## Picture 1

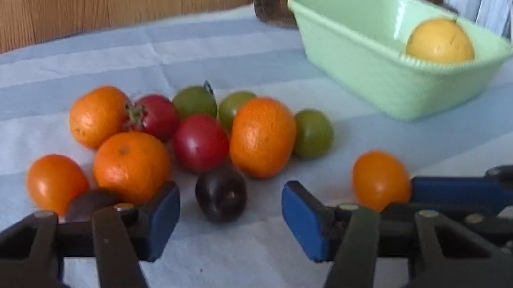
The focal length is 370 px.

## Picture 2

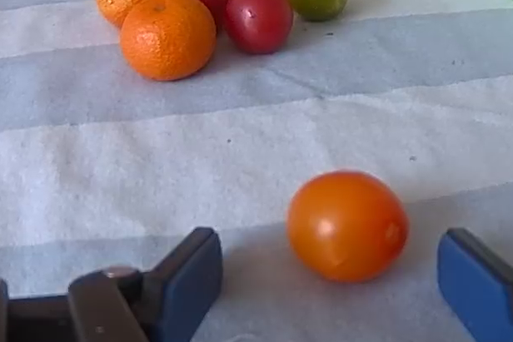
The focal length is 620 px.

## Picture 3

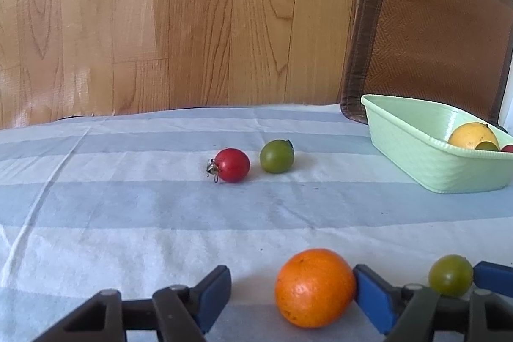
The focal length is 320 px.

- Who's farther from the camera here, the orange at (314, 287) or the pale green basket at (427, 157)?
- The pale green basket.
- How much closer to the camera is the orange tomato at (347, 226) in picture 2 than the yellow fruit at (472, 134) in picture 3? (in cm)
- 14.4 centimetres.
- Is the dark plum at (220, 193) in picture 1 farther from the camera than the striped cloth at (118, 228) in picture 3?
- No.
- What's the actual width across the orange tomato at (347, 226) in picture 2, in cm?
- ~3.1 centimetres.
